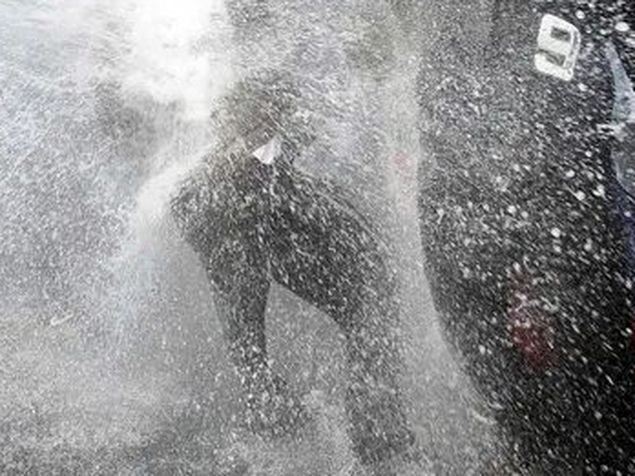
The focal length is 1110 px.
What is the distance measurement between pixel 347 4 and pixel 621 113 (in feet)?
8.63

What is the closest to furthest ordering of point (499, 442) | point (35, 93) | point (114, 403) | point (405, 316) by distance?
1. point (499, 442)
2. point (405, 316)
3. point (114, 403)
4. point (35, 93)

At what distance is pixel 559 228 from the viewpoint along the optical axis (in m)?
2.60

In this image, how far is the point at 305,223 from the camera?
11.8ft

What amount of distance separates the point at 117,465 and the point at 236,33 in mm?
1550

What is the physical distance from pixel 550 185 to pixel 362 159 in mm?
1905

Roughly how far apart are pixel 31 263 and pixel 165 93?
3.54 metres

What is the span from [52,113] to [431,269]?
424cm

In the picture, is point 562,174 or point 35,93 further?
point 35,93

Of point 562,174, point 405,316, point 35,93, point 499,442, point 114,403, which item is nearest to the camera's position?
point 562,174

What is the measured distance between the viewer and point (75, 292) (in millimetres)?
6713

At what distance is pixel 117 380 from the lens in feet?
16.5

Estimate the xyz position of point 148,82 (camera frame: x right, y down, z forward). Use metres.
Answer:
(-0.57, -0.53, 3.79)

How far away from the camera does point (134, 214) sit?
491 centimetres

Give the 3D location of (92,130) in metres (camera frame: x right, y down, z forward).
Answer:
(-1.03, -0.50, 5.18)

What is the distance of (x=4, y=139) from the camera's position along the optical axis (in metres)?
7.36

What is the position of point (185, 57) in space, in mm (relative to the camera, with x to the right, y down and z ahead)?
(-439, -607, 3712)

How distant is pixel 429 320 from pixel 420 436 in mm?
621

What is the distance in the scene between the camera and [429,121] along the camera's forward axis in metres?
2.68

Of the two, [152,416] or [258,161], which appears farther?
[152,416]

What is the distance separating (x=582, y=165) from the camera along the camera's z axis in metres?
2.58

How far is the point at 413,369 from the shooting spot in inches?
154

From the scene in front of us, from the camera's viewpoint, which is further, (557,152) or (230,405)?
(230,405)
